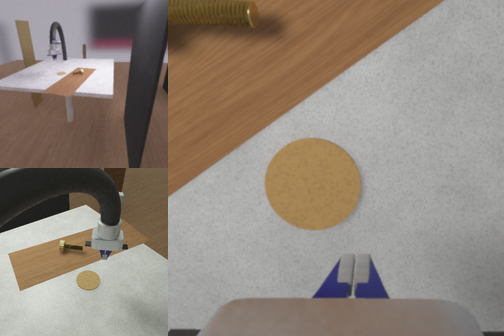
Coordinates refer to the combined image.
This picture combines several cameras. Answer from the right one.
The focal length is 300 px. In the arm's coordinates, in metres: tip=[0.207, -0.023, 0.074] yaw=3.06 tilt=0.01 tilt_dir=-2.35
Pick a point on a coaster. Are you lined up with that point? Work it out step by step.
Coaster: at (312, 184)
Spot straight below the gripper: (362, 186)
Gap right in the picture ≈ -0.046 m
Gap up in the picture ≈ 0.003 m
Picture right, in the arm's axes = (cos(yaw), sin(yaw)) = (cos(3.06), sin(3.06)) = (-0.997, 0.082)
Picture up, in the arm's axes = (-sin(yaw), cos(yaw)) = (-0.082, -0.997)
Move = gap right × picture right + gap up × picture up = -0.046 × (-0.997, 0.082) + 0.003 × (-0.082, -0.997) = (0.046, -0.007) m
Goal = tip + move = (0.207, -0.023) + (0.046, -0.007) = (0.253, -0.030) m
Distance to move = √(0.046² + (-0.007)²) = 0.047 m
Lined up (within 0.02 m)? 0.047 ≥ 0.02, so no
